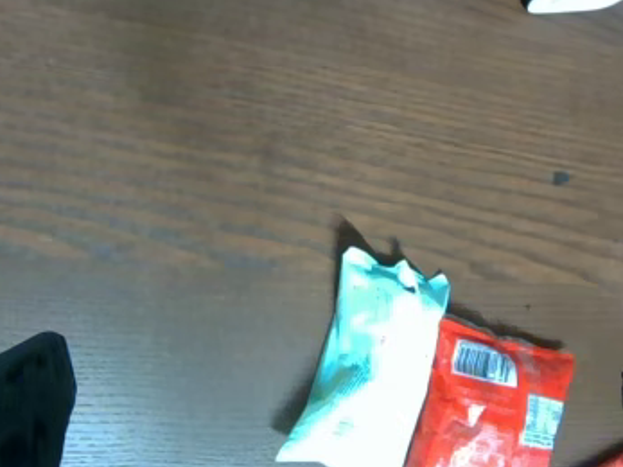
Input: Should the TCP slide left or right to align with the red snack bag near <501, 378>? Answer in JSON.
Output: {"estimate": "right"}
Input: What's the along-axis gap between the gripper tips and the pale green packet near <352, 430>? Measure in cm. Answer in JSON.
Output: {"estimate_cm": 16.3}
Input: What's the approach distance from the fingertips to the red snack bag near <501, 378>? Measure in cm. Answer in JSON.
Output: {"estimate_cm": 19.7}
